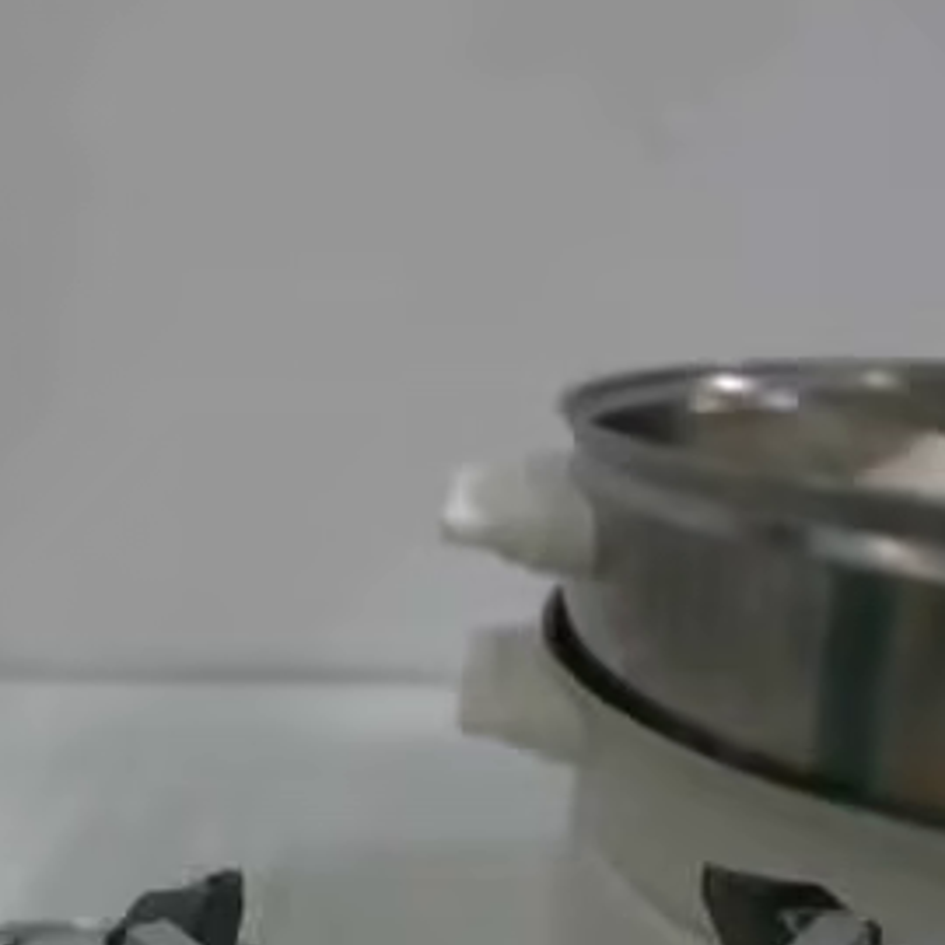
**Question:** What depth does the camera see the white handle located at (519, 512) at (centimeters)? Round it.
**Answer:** 34 centimeters.

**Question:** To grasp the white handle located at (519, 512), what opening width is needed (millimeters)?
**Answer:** About 44 millimeters across.

